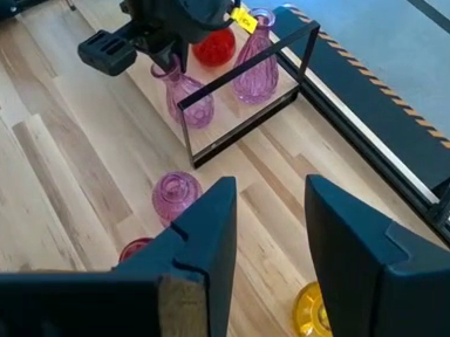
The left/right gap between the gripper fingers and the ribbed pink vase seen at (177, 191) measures 78 mm left.
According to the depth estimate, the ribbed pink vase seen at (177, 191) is 426 mm from the camera.
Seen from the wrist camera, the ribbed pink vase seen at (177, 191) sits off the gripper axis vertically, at 162 mm down.
